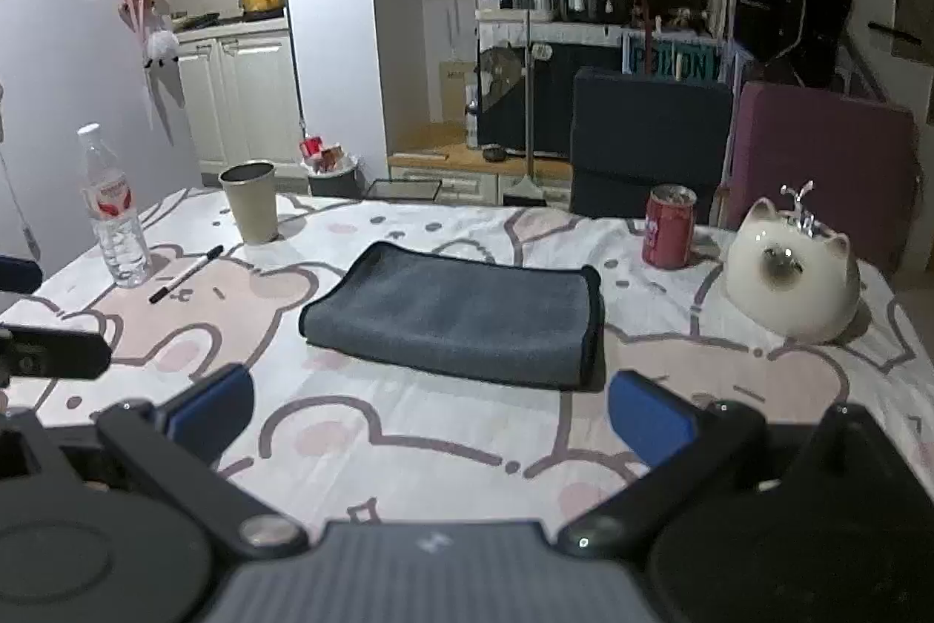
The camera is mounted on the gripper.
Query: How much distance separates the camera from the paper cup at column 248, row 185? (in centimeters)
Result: 71.1
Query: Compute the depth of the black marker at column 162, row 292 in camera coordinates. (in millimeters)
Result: 655
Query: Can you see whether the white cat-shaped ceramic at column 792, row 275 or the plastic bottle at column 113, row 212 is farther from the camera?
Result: plastic bottle
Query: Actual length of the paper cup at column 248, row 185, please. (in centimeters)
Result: 11.9
